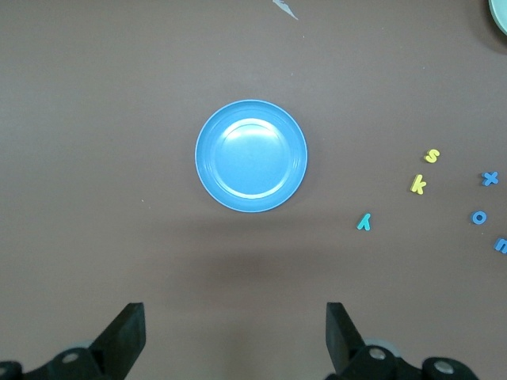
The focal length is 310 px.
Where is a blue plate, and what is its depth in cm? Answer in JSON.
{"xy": [250, 148], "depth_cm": 55.6}
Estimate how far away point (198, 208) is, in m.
0.579
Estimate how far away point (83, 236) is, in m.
0.591
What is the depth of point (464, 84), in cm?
53.7
